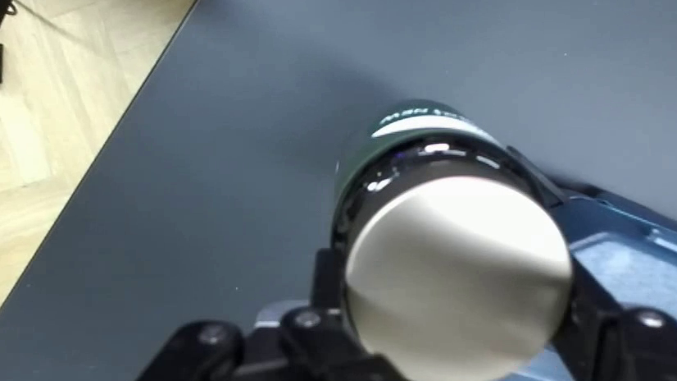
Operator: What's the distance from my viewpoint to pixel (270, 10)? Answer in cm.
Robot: roughly 33.0 cm
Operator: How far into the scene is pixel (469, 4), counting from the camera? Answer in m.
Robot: roughly 0.323 m
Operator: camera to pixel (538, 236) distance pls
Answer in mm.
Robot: roughly 139 mm
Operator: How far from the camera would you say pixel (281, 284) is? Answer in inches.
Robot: roughly 14.4 in
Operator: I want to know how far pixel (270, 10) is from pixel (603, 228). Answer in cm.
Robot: roughly 20.2 cm
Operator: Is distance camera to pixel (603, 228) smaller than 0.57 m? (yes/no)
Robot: yes
